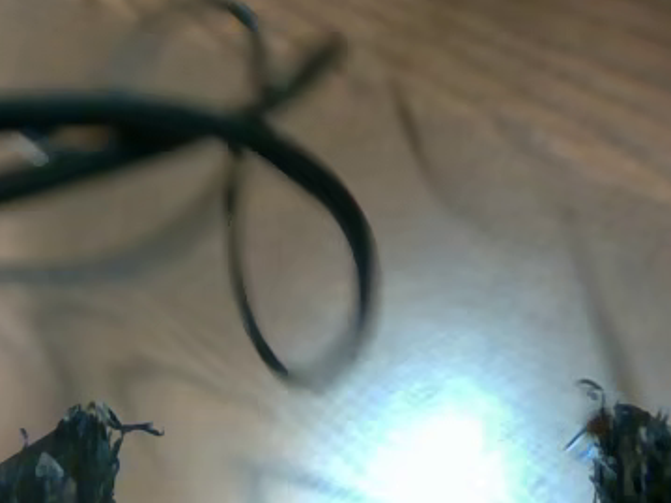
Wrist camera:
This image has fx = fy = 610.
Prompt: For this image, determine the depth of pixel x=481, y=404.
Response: 0.281 m

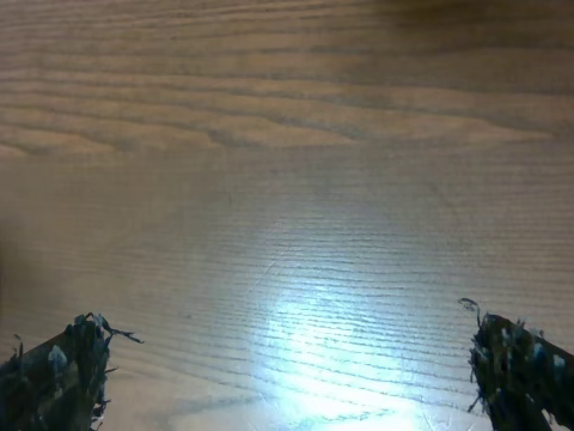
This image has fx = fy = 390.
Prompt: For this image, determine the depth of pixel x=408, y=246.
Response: 0.246 m

